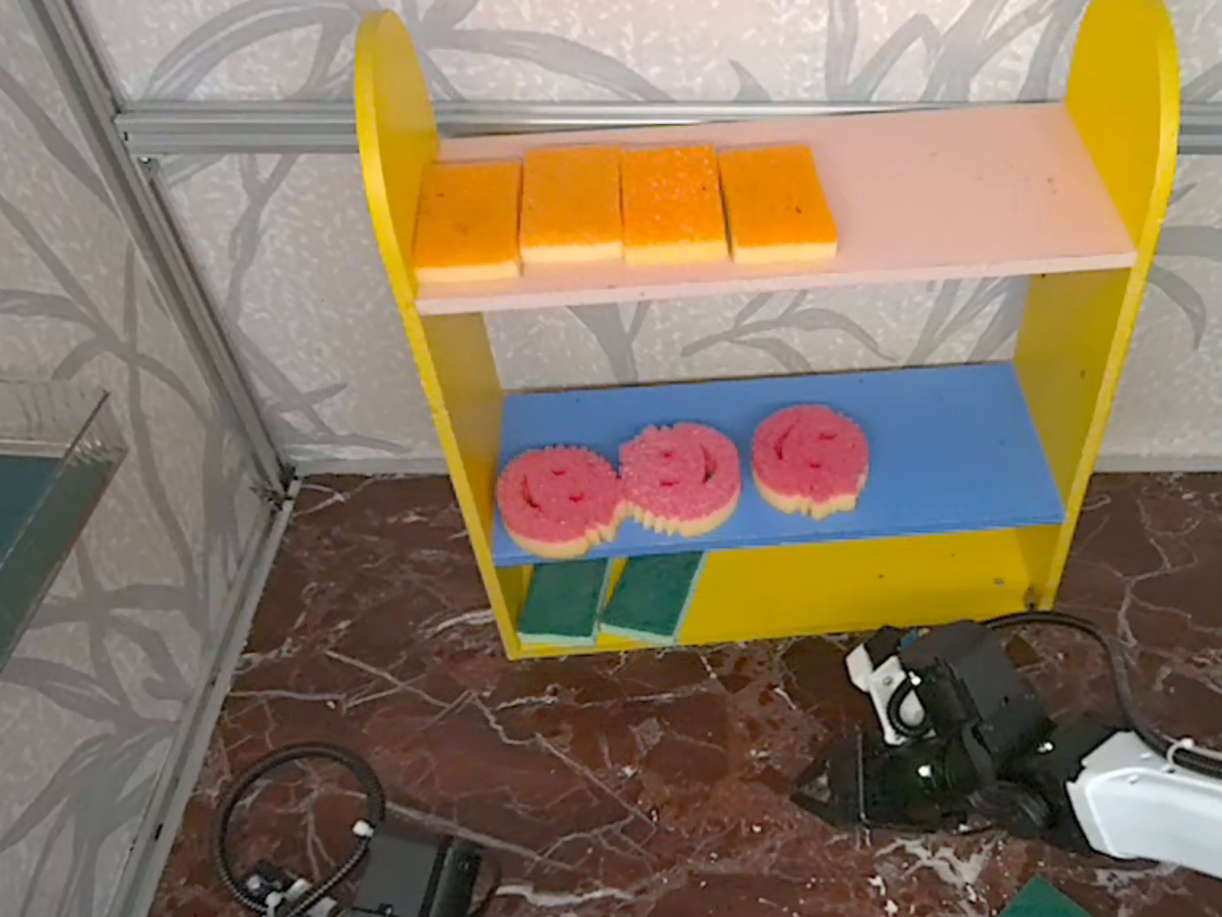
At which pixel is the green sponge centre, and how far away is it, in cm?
(644, 596), 109.7 cm
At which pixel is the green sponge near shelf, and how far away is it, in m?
(560, 603), 1.092 m
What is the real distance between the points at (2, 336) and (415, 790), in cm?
46.6
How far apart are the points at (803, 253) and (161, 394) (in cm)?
65.7
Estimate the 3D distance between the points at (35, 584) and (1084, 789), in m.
0.64
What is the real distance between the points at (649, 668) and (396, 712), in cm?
22.9
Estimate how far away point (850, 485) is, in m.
0.99
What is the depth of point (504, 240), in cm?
78.0
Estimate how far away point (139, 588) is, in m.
1.04
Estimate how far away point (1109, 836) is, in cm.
66.0
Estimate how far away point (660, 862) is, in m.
0.96
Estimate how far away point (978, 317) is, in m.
1.15
